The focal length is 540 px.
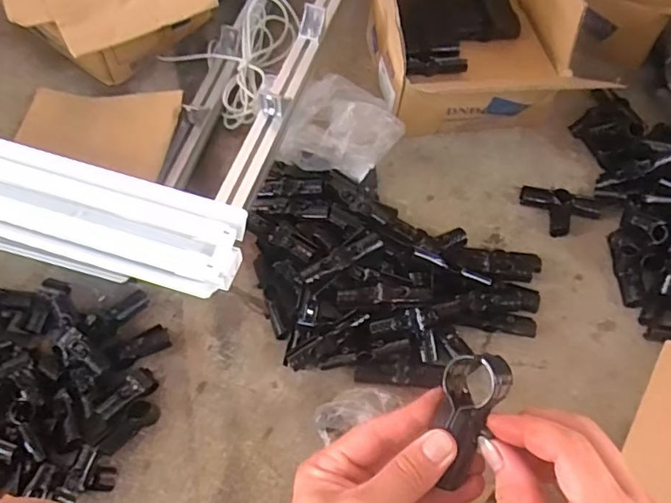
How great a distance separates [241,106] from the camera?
1038 mm

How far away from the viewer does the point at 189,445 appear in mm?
726

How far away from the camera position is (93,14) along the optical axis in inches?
39.13

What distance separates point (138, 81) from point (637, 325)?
3.292ft

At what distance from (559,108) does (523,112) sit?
9.9 cm

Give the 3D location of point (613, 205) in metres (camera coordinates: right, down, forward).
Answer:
(0.488, -0.081, 0.935)

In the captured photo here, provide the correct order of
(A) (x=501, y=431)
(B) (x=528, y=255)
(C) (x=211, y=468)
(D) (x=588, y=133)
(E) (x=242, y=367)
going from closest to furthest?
(A) (x=501, y=431) → (C) (x=211, y=468) → (E) (x=242, y=367) → (B) (x=528, y=255) → (D) (x=588, y=133)

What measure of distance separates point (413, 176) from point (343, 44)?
1.240 ft

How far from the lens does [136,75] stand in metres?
1.087

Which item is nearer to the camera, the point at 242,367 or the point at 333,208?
the point at 242,367

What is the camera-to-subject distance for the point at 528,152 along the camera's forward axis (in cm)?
102.1

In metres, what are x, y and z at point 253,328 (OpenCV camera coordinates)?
(-0.122, 0.115, 0.814)

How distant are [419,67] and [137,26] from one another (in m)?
0.522

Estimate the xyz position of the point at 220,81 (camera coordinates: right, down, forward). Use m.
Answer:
(-0.218, -0.325, 1.038)

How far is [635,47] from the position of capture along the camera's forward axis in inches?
44.37

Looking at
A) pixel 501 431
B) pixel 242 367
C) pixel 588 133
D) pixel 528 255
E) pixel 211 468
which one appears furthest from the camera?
pixel 588 133

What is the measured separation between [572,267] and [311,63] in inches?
21.76

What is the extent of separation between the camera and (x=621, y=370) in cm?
79.3

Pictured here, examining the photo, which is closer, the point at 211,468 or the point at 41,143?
the point at 211,468

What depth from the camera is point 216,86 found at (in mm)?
1030

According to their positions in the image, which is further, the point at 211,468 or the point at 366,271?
the point at 366,271

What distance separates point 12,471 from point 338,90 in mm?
739

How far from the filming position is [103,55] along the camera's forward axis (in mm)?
1011
